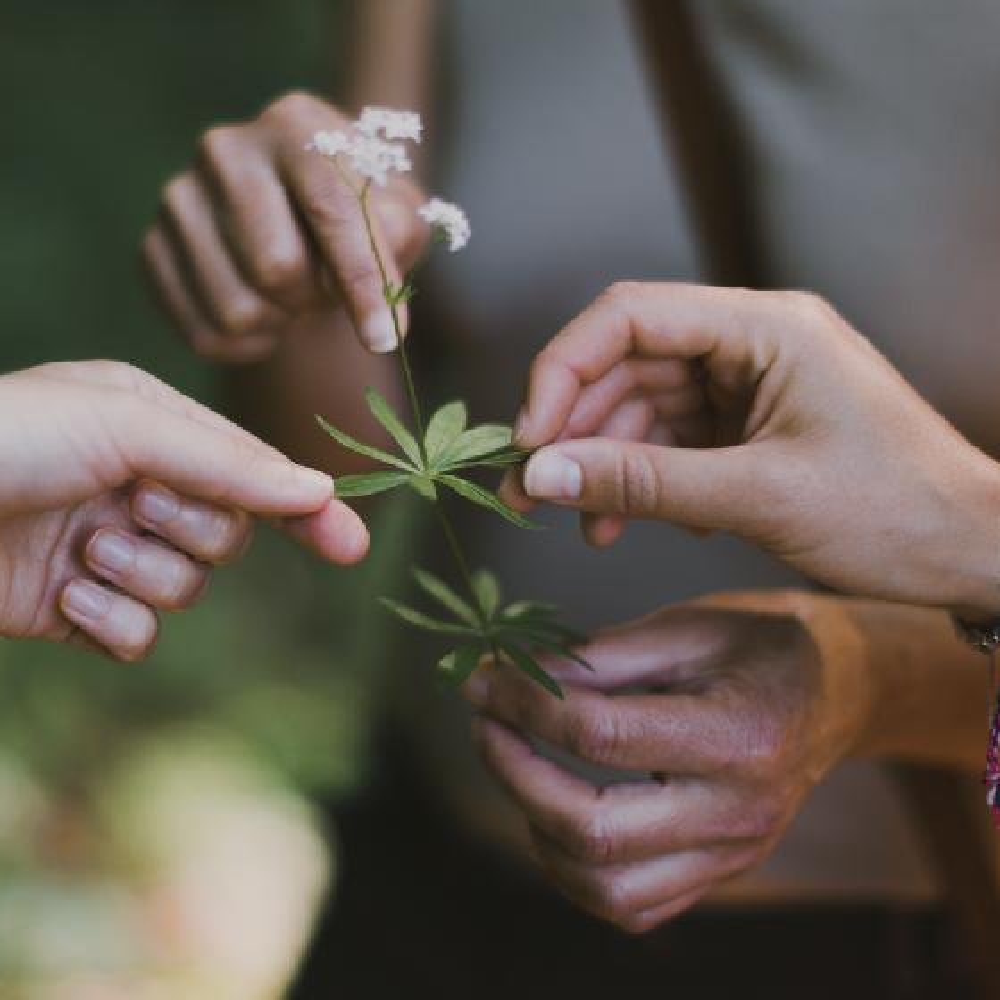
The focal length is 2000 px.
Determine the length of the wildflower sprig near <436, 440>. Give it in mm. No need to be exact.
204mm

Looking at the wildflower sprig near <436, 440>, how wide is it, in mm? No need to be exact.
58mm

What's the depth of the wildflower sprig near <436, 440> in this frame, in mm? No need to be exact.
650mm

